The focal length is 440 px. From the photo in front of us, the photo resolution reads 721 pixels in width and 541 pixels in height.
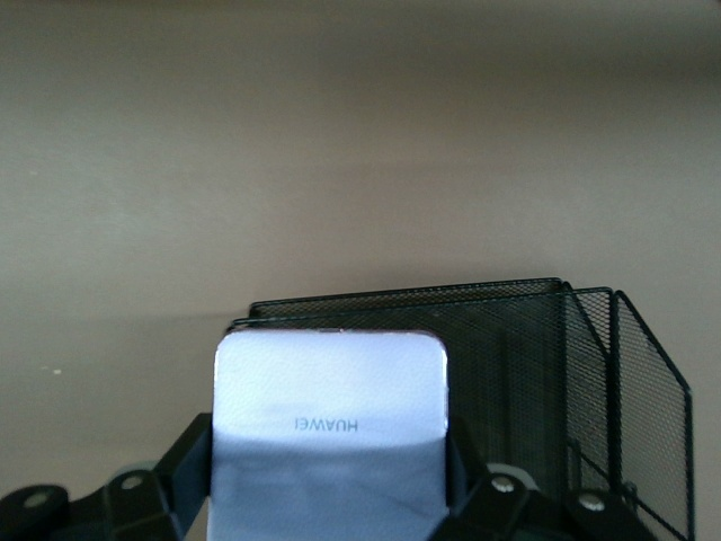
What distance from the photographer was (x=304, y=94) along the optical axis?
0.320 metres

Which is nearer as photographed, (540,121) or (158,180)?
(158,180)

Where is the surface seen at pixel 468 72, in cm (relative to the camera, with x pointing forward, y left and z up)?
(33.1, -8.0, 15.2)

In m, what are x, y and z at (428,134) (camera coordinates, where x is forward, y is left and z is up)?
(0.330, -0.050, 0.104)

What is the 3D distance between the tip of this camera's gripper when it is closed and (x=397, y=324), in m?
0.176

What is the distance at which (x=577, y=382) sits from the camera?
1.105 ft

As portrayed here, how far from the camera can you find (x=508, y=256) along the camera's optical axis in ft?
1.123

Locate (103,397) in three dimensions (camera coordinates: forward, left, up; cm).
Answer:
(31.7, 19.1, -9.2)

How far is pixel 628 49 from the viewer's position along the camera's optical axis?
344mm

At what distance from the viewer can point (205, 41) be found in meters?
0.310

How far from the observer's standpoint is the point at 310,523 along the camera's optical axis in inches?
5.38

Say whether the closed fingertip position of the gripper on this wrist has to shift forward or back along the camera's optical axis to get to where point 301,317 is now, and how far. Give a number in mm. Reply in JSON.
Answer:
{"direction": "forward", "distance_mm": 148}

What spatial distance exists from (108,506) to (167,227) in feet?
0.803

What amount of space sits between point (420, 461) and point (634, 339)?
193 millimetres

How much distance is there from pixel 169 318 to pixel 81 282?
6.6 cm

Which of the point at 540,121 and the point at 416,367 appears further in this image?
the point at 540,121

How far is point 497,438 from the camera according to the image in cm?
35.0

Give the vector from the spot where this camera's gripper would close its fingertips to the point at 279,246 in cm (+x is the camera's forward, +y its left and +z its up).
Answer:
(16.0, 5.1, 7.9)

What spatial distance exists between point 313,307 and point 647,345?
21.6 centimetres

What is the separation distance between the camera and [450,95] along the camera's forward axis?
0.331 meters

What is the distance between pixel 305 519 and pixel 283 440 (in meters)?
0.025

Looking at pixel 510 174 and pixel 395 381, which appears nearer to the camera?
pixel 395 381

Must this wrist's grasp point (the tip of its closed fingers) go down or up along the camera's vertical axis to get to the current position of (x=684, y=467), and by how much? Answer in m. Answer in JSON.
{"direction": "down", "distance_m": 0.045}

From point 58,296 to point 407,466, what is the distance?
0.960ft

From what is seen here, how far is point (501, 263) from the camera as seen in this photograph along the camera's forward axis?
0.342m
